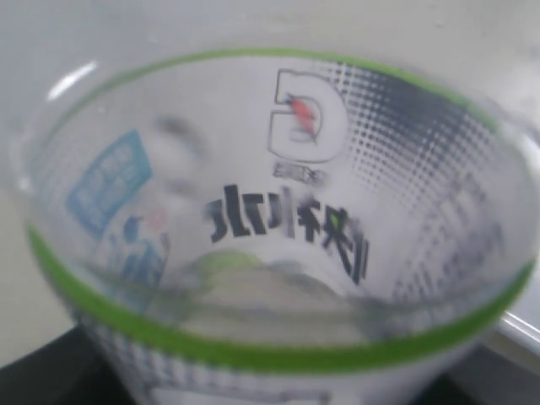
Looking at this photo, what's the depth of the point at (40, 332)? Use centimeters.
22.4 centimeters
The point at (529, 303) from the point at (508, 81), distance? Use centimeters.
27.2 centimeters
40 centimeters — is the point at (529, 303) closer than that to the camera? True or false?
true
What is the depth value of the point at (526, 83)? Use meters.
0.412 meters
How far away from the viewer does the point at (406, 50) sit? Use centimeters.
48.1 centimeters
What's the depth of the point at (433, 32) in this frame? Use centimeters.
52.0 centimeters
